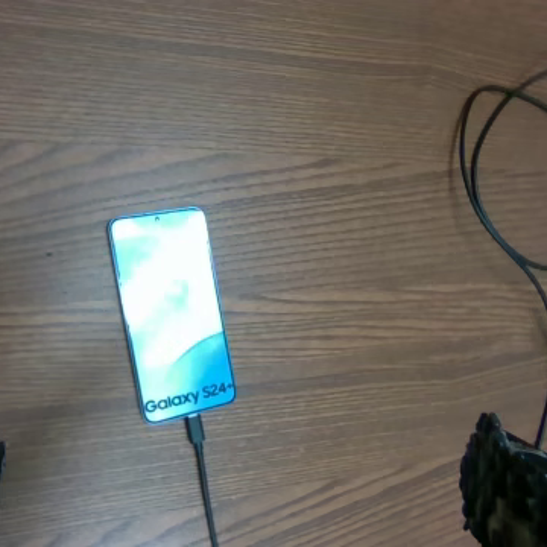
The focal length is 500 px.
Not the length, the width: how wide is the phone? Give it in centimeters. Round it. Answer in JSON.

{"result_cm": 7}

